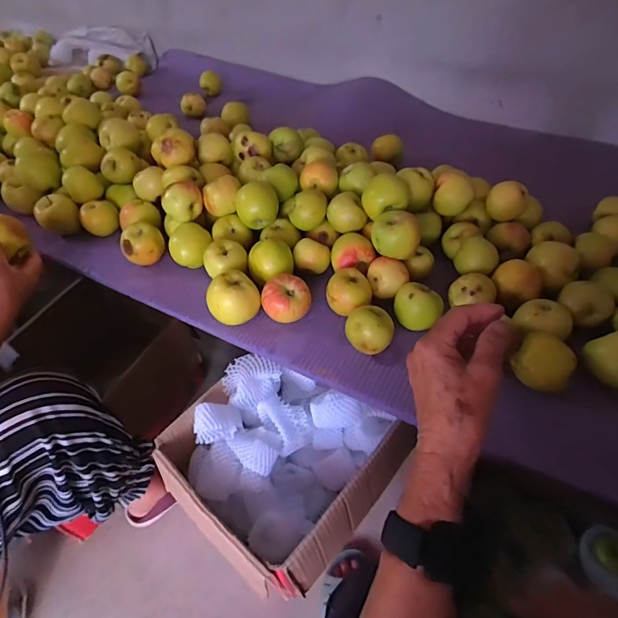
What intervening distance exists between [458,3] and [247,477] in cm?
102.5

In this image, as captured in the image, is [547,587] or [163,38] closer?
[547,587]

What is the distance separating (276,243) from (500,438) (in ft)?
1.231

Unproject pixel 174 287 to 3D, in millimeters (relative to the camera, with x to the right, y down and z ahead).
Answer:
(-206, -34, 639)

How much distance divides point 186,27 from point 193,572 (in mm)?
1398

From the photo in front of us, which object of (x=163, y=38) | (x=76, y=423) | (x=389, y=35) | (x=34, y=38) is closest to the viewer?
(x=76, y=423)

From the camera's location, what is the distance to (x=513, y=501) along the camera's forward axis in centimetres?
64.7

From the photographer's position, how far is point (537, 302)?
53.7cm

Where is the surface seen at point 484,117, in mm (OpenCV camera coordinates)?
(432, -472, 1027)

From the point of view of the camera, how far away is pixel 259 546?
2.067 ft

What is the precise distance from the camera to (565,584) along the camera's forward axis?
58.5 cm

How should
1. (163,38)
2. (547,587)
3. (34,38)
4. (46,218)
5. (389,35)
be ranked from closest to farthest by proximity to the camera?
(547,587), (46,218), (389,35), (163,38), (34,38)

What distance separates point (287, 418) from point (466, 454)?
0.462 meters

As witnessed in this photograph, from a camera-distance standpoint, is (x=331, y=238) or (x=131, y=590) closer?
(x=331, y=238)

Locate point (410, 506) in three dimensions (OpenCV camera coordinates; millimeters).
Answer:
(69, 135, 285)

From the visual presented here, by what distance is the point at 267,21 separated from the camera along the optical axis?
110.6 cm

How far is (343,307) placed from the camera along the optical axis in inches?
22.18

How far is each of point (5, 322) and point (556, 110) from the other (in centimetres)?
94.2

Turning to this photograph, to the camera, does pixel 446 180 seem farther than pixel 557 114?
No

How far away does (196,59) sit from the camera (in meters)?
1.288

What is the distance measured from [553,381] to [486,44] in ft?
2.488

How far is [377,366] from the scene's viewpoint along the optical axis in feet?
1.738

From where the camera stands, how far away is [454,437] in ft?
0.934
